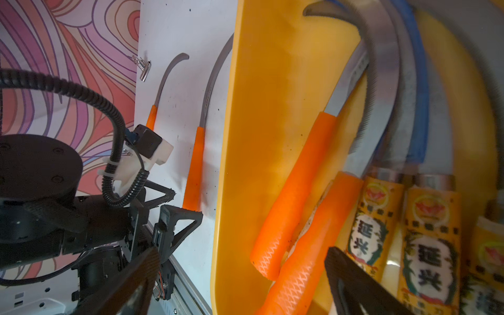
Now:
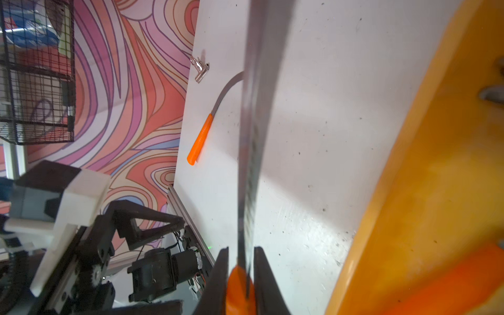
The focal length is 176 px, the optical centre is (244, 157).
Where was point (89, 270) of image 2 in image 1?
moved
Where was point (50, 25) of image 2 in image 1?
out of view
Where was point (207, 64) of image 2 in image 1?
[149, 62]
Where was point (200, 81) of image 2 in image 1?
[144, 80]
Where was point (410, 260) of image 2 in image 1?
[292, 158]
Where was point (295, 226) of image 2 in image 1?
hidden
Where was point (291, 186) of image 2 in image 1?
[217, 141]
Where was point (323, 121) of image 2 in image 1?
hidden
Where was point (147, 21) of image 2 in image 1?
[87, 28]
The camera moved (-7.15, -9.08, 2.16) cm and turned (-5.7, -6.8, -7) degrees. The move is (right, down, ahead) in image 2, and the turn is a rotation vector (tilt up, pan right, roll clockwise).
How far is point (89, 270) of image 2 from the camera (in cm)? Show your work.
In image 1: it moved, so can't triangulate
Estimated depth ~ 16.9 cm
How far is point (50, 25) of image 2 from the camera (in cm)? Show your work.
In image 1: out of view, so can't triangulate
Estimated depth ~ 29.6 cm
